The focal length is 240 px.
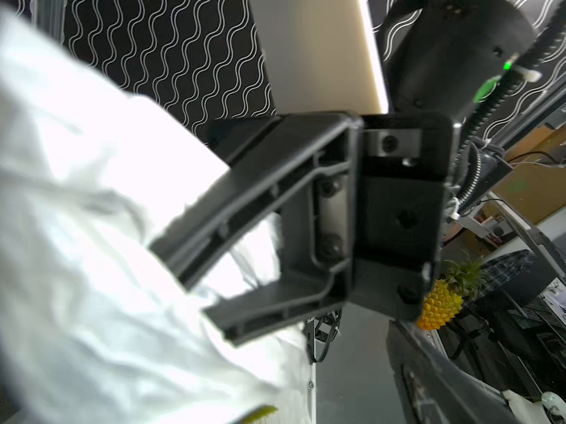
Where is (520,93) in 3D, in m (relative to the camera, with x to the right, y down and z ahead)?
(0.530, -0.247, 0.491)

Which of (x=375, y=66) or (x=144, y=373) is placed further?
(x=375, y=66)

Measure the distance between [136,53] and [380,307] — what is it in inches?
28.14

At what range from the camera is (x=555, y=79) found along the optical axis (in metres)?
0.467

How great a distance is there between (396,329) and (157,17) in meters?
0.686

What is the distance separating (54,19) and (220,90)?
1.269 feet

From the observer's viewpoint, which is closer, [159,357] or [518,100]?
[159,357]

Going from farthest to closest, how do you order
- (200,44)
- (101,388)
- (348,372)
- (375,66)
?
(200,44) > (348,372) > (375,66) > (101,388)

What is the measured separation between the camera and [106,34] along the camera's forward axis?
0.546m

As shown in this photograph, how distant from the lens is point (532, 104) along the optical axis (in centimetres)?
49.4

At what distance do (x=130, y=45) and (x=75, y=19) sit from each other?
4.98 inches

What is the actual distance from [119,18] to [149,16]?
7.2cm

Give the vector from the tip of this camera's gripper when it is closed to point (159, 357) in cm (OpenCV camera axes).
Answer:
(-3.2, -1.6, -4.1)

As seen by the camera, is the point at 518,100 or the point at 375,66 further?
the point at 518,100

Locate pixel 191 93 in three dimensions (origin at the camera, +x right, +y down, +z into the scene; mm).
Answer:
(-225, -276, 587)

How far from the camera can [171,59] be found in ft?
1.813

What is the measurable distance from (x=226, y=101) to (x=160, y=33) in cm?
18.7

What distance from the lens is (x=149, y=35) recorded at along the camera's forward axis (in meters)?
0.533

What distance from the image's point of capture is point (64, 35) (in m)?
0.563

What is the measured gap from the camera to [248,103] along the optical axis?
0.578m

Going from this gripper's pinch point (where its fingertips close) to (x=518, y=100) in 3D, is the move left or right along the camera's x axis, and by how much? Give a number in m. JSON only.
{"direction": "right", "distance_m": 0.526}

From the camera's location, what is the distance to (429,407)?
76 millimetres

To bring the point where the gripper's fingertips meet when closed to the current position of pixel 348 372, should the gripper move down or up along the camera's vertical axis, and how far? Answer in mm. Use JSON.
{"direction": "down", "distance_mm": 261}

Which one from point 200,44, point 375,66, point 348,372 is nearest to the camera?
point 375,66

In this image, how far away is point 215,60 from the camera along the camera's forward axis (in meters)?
0.538

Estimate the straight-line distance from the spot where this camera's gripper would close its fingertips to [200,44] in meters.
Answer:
0.615

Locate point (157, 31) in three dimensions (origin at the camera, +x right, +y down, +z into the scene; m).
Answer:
(-0.278, -0.379, 0.527)
